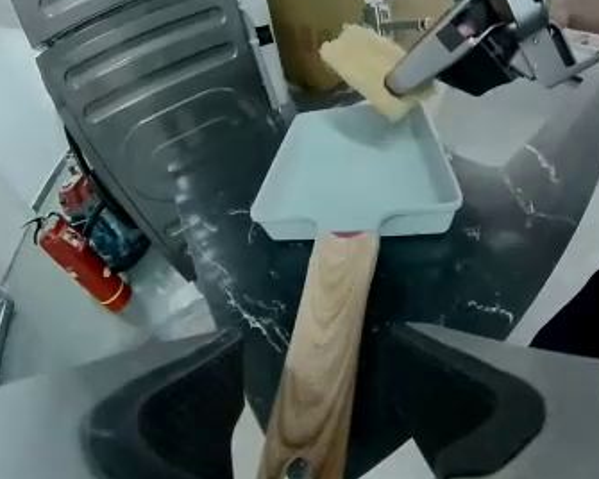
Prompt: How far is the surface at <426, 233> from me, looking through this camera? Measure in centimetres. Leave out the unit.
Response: 19.7

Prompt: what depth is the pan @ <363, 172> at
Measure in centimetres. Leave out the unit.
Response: 27.4

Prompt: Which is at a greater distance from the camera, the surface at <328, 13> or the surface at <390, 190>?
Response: surface at <328, 13>

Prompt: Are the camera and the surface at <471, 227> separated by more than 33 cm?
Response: nope

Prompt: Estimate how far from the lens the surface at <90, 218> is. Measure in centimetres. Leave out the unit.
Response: 94.4

